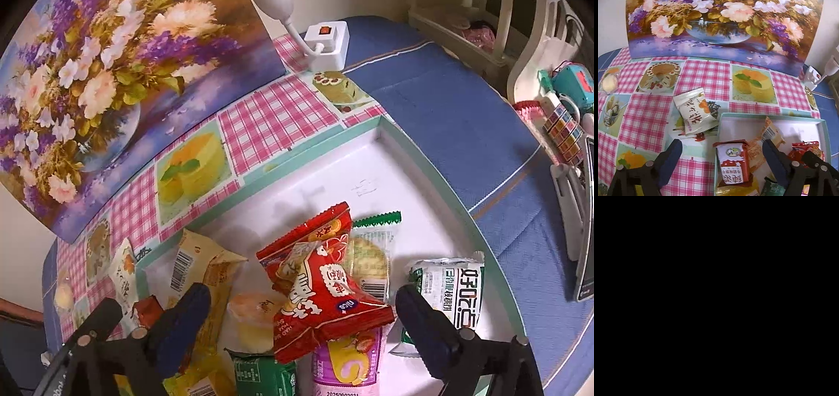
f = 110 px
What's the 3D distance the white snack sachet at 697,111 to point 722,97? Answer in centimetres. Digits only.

6.9

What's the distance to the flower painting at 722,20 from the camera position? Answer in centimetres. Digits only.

24.0

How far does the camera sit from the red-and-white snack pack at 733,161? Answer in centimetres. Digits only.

13.6

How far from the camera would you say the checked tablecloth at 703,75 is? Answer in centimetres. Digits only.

27.8

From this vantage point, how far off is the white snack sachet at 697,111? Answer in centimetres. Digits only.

20.4

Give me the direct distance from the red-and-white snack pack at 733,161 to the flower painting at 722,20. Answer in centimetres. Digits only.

30.4

